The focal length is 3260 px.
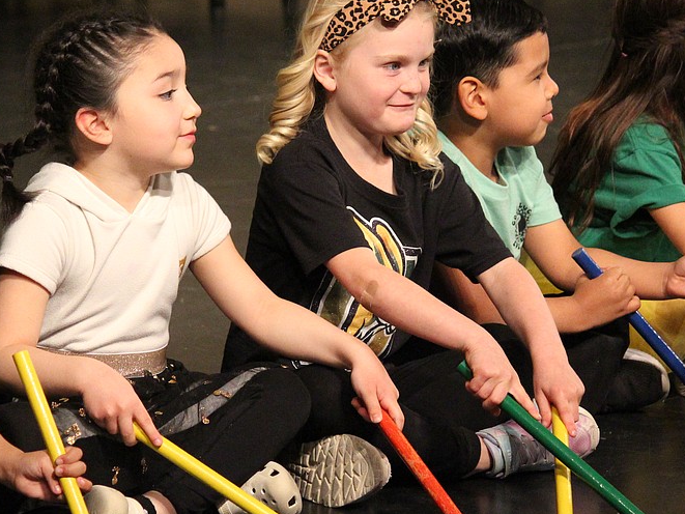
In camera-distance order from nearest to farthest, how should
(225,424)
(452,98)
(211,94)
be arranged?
(225,424)
(452,98)
(211,94)

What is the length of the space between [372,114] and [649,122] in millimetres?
829

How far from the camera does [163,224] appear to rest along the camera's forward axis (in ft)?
14.0

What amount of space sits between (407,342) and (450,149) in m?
0.32

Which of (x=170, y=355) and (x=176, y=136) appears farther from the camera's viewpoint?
(x=170, y=355)

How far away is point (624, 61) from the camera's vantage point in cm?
527

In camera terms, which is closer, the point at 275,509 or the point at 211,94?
the point at 275,509

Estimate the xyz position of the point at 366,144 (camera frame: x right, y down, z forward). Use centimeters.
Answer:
(3, -16, 457)

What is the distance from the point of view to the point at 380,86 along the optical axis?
4434 mm

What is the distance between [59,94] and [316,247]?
415 mm

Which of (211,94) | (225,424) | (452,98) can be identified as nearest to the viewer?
(225,424)

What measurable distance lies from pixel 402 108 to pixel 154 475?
2.10 ft

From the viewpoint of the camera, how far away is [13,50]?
1071cm

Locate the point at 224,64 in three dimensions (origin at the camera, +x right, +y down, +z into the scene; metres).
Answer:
(-0.37, -0.60, 10.22)

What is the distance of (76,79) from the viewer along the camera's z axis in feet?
13.8

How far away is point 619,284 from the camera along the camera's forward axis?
463 cm

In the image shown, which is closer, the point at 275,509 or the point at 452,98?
the point at 275,509

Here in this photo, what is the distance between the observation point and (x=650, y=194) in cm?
507

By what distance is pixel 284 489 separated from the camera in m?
4.10

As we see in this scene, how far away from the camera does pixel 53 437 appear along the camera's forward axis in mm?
3585

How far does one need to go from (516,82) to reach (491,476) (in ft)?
2.20

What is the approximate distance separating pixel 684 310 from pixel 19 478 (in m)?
1.76

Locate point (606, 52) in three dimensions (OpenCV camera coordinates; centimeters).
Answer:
(64, -50, 793)
